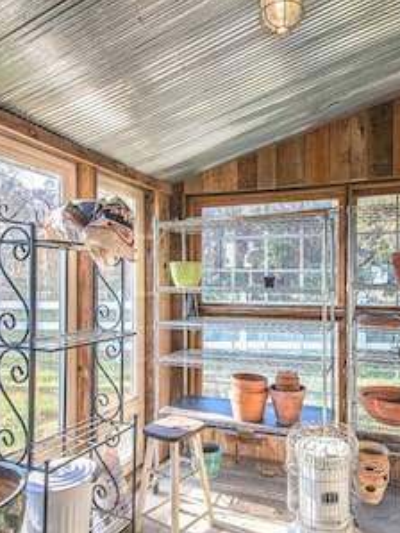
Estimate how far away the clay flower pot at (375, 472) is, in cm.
234.2
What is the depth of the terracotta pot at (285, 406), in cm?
230.9
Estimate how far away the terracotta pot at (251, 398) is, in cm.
235.0
